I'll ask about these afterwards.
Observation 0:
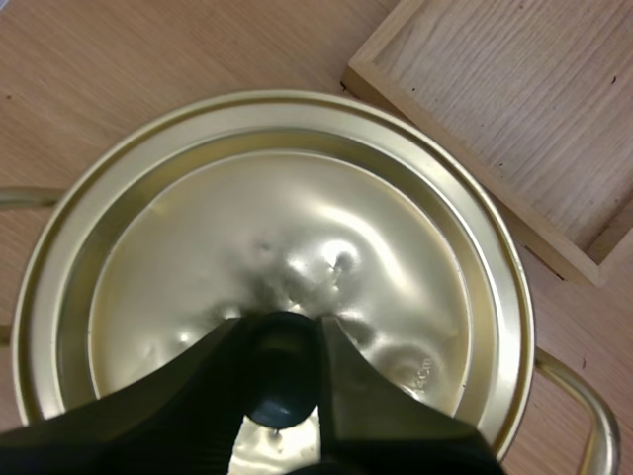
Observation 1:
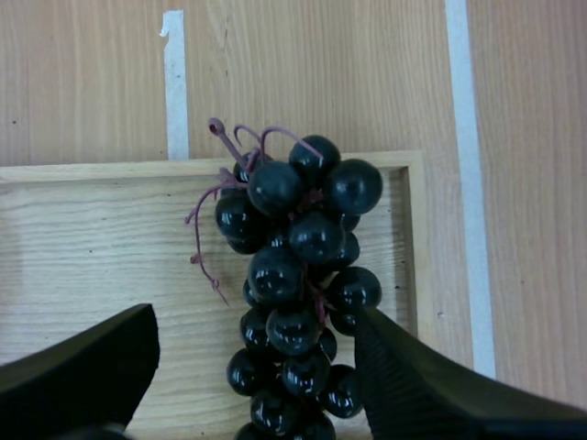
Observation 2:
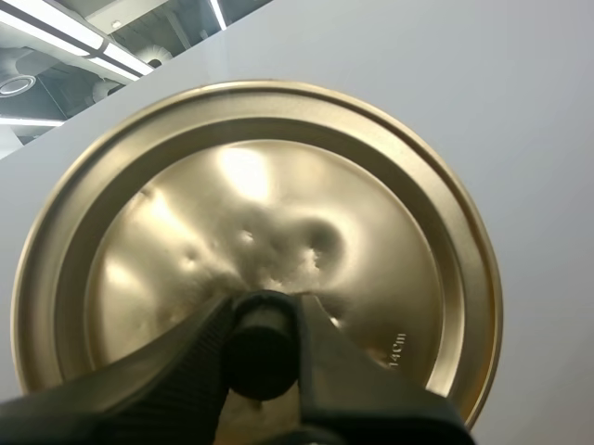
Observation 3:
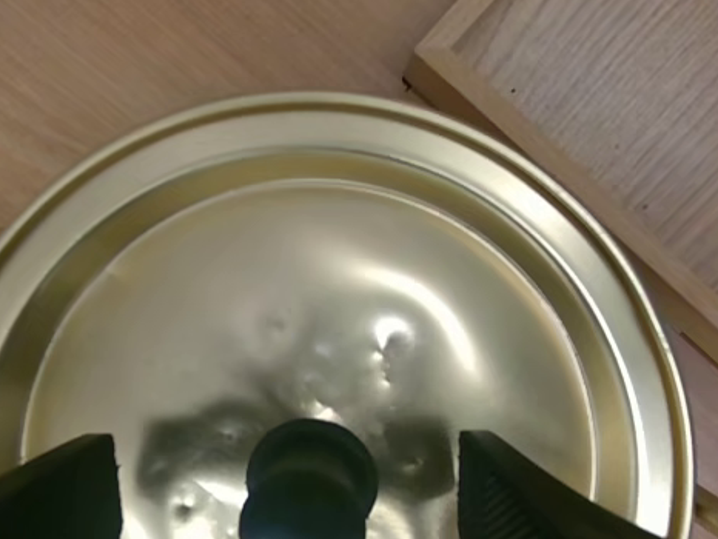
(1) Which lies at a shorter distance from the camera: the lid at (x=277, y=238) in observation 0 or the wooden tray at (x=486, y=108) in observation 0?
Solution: The lid
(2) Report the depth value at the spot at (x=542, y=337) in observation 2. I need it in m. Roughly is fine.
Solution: ~0.42 metres
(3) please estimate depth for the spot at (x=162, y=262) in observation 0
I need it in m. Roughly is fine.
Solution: ~0.13 metres
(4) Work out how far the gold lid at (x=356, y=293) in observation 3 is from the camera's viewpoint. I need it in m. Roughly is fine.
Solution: ~0.13 metres
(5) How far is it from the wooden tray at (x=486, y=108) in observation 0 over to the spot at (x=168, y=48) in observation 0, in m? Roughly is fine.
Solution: ~0.16 metres
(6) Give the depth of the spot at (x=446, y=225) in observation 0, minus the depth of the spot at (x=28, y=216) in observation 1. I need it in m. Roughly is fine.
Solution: -0.06 metres
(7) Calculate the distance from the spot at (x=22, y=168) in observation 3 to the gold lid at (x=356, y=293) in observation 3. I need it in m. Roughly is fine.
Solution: ~0.14 metres
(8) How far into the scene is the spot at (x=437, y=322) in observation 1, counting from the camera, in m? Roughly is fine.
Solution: ~0.20 metres
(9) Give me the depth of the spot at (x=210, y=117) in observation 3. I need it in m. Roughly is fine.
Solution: ~0.13 metres
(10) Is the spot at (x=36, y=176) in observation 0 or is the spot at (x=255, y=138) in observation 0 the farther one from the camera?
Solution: The spot at (x=36, y=176) in observation 0
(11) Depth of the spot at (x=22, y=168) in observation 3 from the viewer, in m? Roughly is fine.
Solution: ~0.20 metres
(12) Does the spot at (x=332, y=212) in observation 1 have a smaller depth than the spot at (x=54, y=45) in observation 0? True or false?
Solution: True
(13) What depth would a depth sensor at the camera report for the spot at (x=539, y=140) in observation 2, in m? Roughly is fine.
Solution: ~0.39 metres
